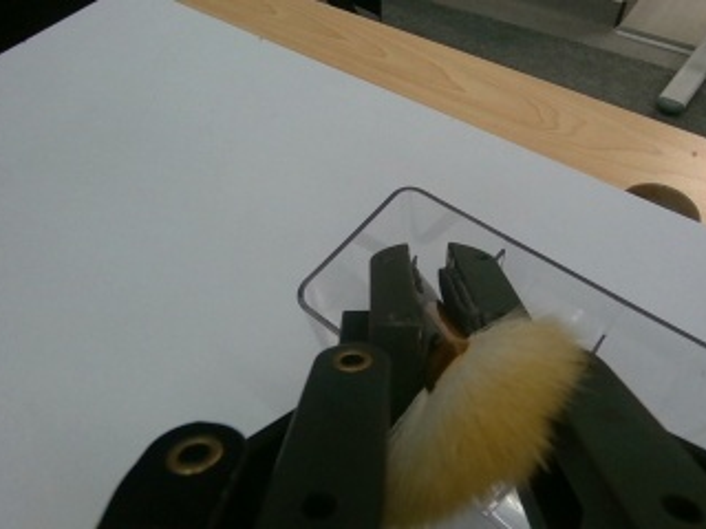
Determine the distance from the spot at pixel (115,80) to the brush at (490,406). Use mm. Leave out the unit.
448
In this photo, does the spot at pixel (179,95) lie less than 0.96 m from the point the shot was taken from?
yes
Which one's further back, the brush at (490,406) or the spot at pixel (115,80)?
spot at pixel (115,80)
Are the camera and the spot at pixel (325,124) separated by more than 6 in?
yes
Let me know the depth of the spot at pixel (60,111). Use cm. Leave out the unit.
40.0
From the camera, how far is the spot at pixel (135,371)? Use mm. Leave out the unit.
263
